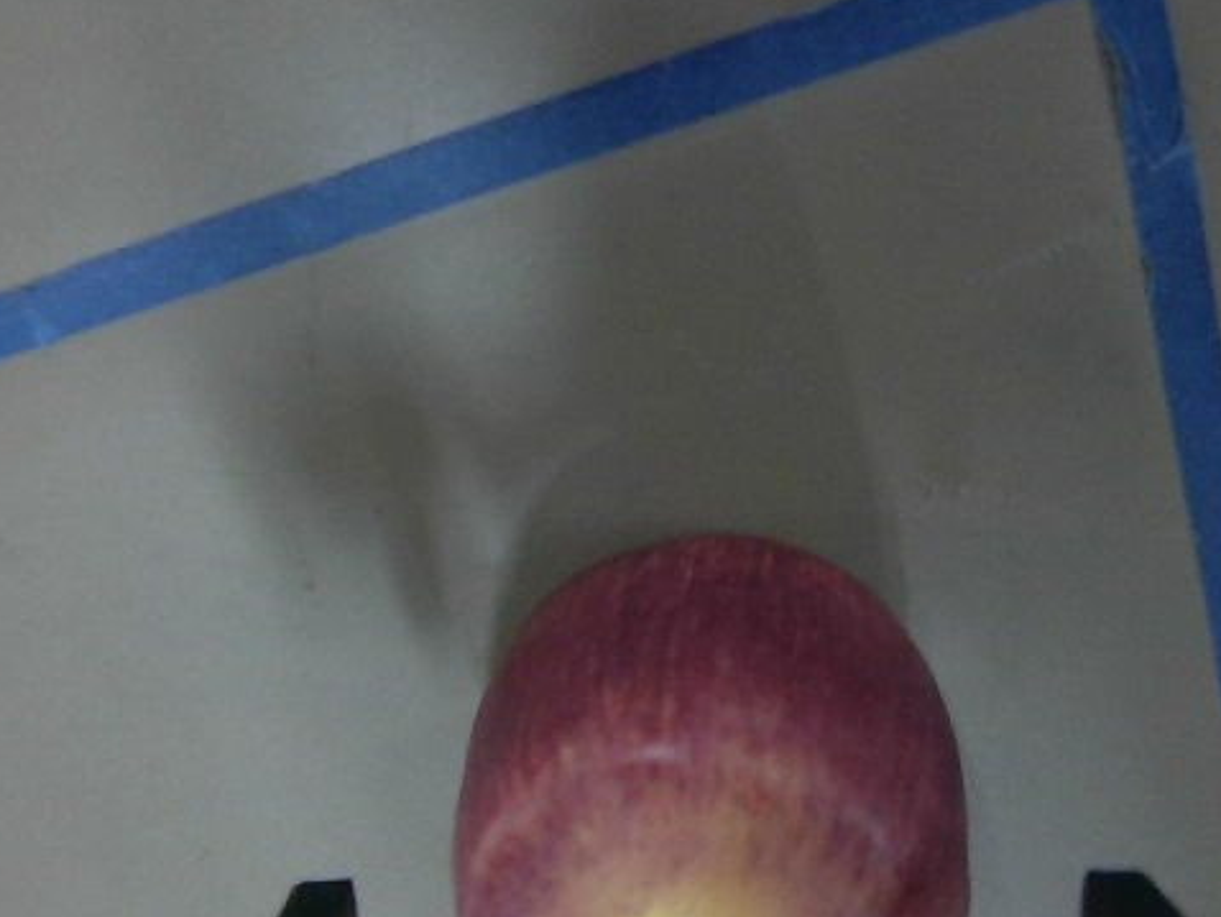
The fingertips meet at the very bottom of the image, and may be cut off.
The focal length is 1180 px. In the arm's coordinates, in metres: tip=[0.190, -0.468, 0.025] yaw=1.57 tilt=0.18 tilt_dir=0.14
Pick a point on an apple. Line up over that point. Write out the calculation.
Apple: pixel (711, 818)
Spot straight below the gripper: (711, 902)
Offset right in the picture ≈ -0.002 m
Offset up in the picture ≈ 0.024 m
Picture right, in the arm's axes = (cos(yaw), sin(yaw)) = (cos(1.57), sin(1.57)) = (0.001, 1.000)
Picture up, in the arm's axes = (-sin(yaw), cos(yaw)) = (-1.000, 0.001)
Move = offset right × picture right + offset up × picture up = -0.002 × (0.001, 1.000) + 0.024 × (-1.000, 0.001) = (-0.024, -0.002) m
Target = tip + move = (0.190, -0.468) + (-0.024, -0.002) = (0.166, -0.470) m
Distance to move = √((-0.024)² + (-0.002)²) = 0.024 m
Lined up before moving (within 0.02 m)? 0.024 ≥ 0.02, so no
